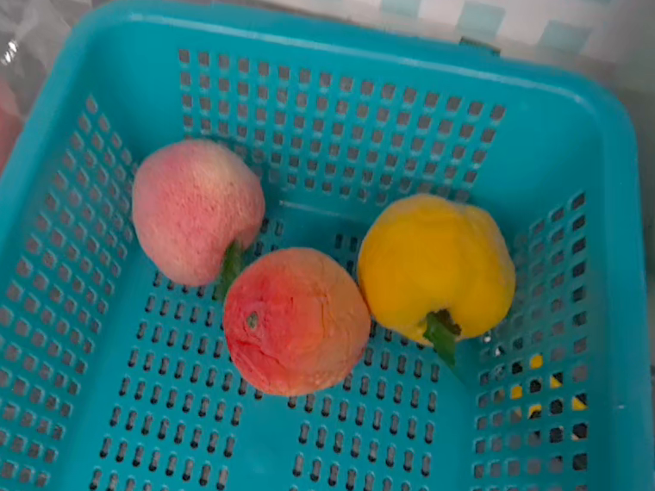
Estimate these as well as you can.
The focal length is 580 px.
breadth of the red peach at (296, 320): 0.069 m
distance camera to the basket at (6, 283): 0.244 m
